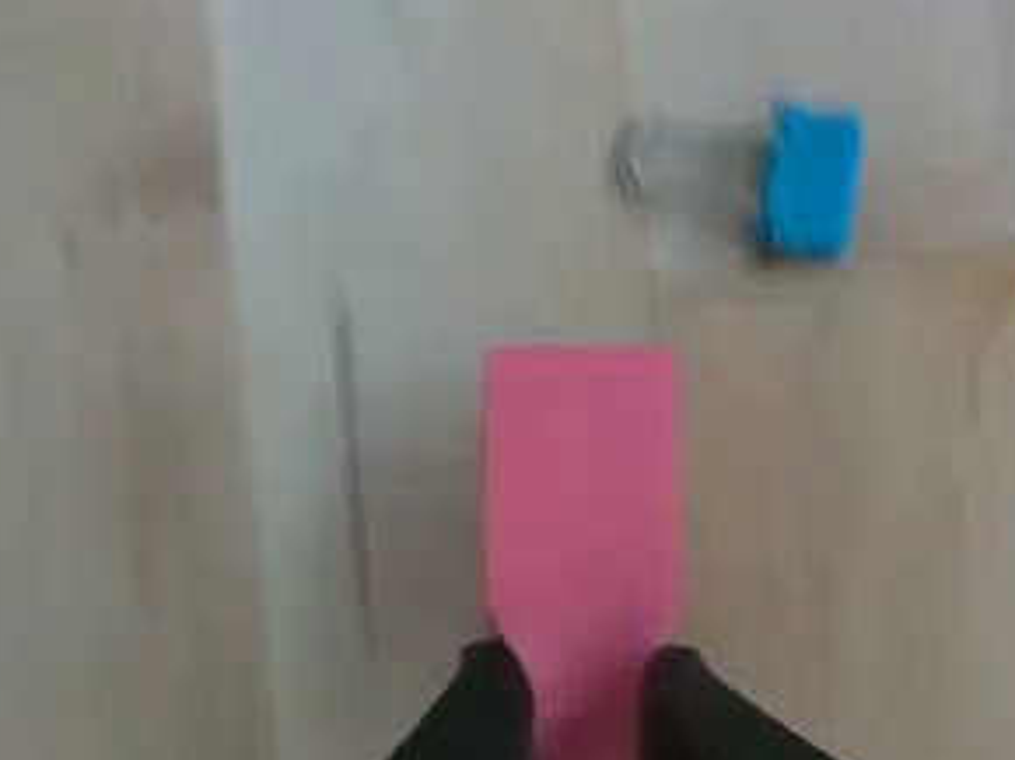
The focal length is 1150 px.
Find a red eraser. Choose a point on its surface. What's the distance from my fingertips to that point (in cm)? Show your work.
Where the fingertips would meet: at (610, 697), depth ≈ 10.9 cm
Red eraser: at (579, 404), depth ≈ 9.9 cm
Forward = object depth - fingertip depth = 9.9 - 10.9 = -1.0 cm
Right of the fingertips ≈ -0.4 cm
Down from the fingertips ≈ -2.7 cm
Straight-line distance = √(forward² + right² + down²) = √((-1.0)² + (-0.4)² + (-2.7)²) = 2.9 cm
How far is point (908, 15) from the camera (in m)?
0.13
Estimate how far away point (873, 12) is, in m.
0.13
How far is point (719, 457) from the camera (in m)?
0.13
